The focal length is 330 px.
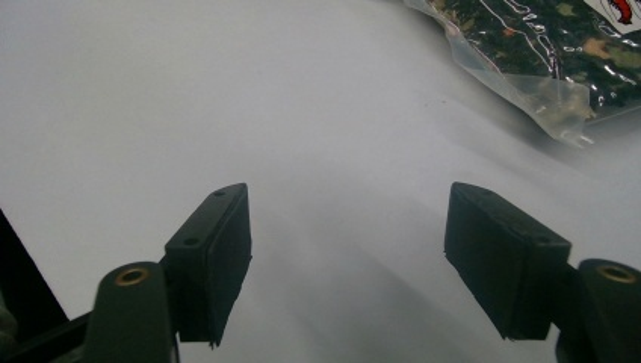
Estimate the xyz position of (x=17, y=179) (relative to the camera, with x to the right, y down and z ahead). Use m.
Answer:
(-0.147, -0.002, 0.158)

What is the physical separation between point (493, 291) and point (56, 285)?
0.154 metres

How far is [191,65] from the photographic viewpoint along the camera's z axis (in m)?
0.205

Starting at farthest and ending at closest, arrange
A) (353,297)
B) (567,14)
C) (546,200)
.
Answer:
(567,14), (546,200), (353,297)

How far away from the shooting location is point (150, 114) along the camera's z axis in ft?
0.594

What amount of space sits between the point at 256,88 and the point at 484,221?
0.149 m

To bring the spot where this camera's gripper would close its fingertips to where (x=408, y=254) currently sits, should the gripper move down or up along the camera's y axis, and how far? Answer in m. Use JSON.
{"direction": "down", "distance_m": 0.020}

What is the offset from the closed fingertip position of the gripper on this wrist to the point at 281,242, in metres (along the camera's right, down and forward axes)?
(-0.024, 0.016, 0.022)

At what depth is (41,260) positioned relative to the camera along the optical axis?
0.440ft

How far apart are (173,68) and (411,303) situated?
190 mm

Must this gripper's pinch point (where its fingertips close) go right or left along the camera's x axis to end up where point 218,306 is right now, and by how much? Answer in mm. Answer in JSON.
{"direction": "left", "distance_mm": 31}

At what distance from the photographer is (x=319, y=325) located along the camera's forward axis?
11.6cm

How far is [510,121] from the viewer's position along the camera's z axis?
0.168 metres

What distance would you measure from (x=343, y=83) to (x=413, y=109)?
0.043 meters

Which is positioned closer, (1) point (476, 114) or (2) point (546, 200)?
(2) point (546, 200)

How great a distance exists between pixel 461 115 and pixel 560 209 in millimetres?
64

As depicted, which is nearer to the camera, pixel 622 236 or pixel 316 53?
pixel 622 236

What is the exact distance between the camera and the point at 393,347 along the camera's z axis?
111 mm

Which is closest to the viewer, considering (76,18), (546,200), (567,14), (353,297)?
(353,297)

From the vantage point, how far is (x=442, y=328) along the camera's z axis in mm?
114

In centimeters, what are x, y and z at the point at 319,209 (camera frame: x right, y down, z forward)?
(0.0, 1.2, 14.3)

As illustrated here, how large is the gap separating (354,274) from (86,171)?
5.42 inches

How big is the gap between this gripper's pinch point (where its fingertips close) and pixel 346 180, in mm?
40

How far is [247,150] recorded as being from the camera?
0.536 feet

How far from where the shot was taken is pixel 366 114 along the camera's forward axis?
175 millimetres

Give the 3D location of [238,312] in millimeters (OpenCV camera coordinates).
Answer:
(-30, 47, 119)

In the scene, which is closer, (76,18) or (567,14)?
(567,14)
